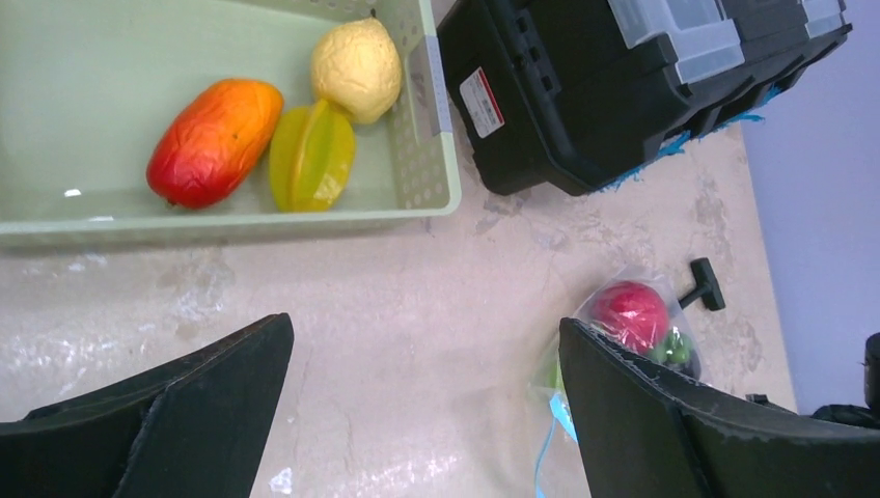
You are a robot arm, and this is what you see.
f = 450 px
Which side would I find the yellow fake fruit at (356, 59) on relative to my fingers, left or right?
left

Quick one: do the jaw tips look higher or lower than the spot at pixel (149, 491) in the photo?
higher

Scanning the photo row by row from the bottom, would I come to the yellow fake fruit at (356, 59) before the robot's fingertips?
no

